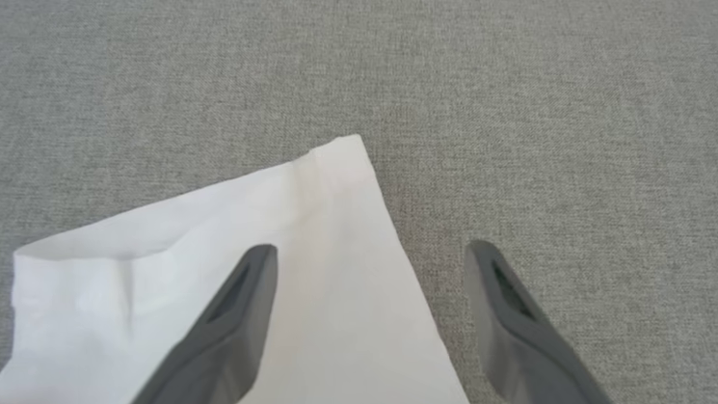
> What's the depth of the point at (268, 137) in this frame?
roughly 6.6in
> If you measured from the camera, would the point at (339, 77) or the point at (439, 348) be closer?
the point at (439, 348)
> I'm trying to tell which is farther from the camera, the point at (578, 47) or the point at (310, 345).
the point at (578, 47)
> In this picture, how far from the camera is the point at (358, 256)?
roughly 5.8in
> What distance is the point at (56, 100) from the camera at?
roughly 7.0in
